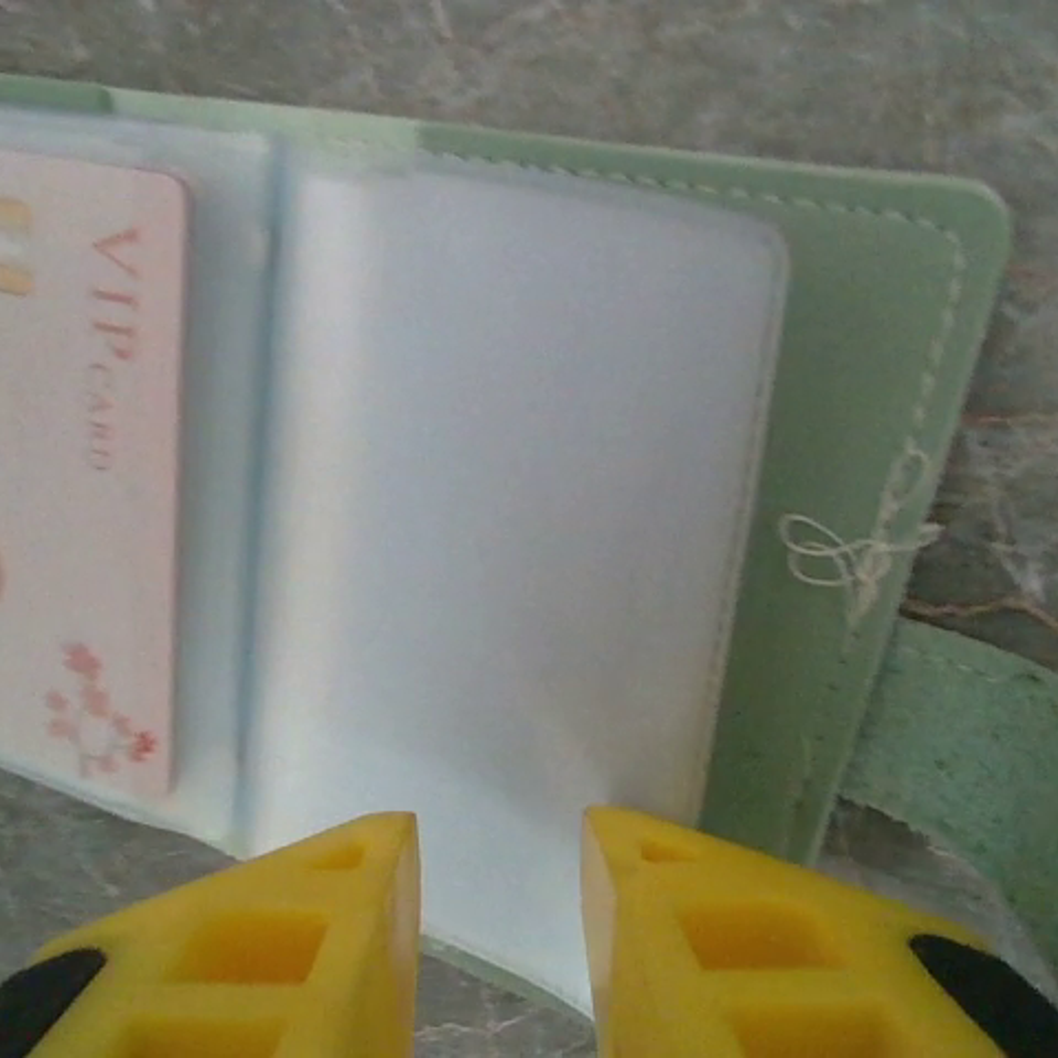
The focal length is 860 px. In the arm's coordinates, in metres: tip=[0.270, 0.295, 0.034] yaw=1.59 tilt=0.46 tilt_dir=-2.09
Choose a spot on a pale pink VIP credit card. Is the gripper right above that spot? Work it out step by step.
Pale pink VIP credit card: at (12, 285)
Going straight down, the gripper lands at: (524, 807)
Gap right in the picture ≈ -0.068 m
Gap up in the picture ≈ 0.060 m
Picture right, in the arm's axes = (cos(yaw), sin(yaw)) = (cos(1.59), sin(1.59)) = (-0.019, 1.000)
Picture up, in the arm's axes = (-sin(yaw), cos(yaw)) = (-1.000, -0.019)
Move = gap right × picture right + gap up × picture up = -0.068 × (-0.019, 1.000) + 0.060 × (-1.000, -0.019) = (-0.059, -0.069) m
Goal = tip + move = (0.270, 0.295) + (-0.059, -0.069) = (0.211, 0.226) m
Length of the move = √((-0.059)² + (-0.069)²) = 0.091 m
Lined up (within 0.02 m)? 0.091 ≥ 0.02, so no
